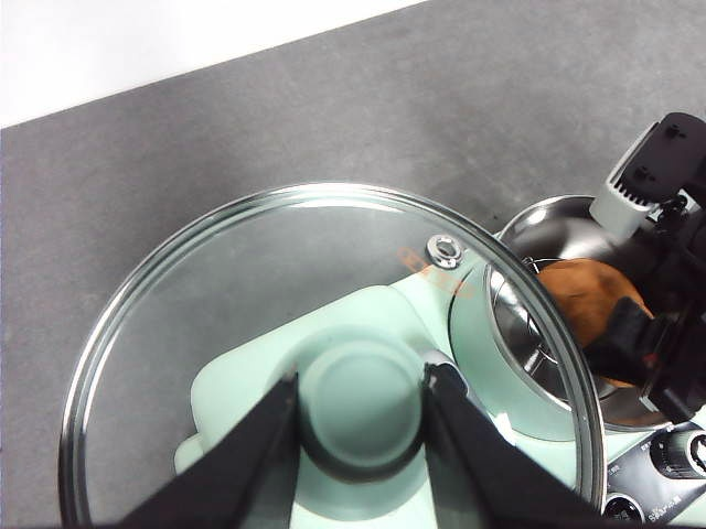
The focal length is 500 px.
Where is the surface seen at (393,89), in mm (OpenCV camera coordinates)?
(35, -192, 549)

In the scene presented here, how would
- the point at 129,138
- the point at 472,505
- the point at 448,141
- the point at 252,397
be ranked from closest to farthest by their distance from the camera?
the point at 472,505 → the point at 252,397 → the point at 129,138 → the point at 448,141

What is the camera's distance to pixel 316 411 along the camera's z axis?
0.106 metres

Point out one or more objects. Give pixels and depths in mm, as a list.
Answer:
- pot (539, 231): 351 mm
- lid (221, 299): 436 mm
- orange-brown potato (584, 299): 324 mm

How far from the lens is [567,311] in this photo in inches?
12.88

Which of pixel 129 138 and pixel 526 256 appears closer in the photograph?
pixel 526 256

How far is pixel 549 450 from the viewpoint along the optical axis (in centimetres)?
35.9

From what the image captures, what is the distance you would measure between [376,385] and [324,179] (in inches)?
15.85

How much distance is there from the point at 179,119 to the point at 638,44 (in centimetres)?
55.7

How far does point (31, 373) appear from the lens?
1.286 feet

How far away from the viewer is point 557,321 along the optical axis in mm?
168

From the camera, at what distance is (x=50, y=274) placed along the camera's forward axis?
1.395 feet

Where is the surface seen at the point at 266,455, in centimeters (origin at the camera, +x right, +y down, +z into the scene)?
(-1.6, 3.2, 8.5)

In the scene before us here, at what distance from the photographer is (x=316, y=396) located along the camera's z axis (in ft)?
0.351

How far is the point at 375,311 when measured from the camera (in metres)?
0.357

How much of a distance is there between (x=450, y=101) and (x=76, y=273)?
0.407 metres

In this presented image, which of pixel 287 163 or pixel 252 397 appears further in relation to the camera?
pixel 287 163

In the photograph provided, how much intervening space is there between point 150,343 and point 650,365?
35.6cm
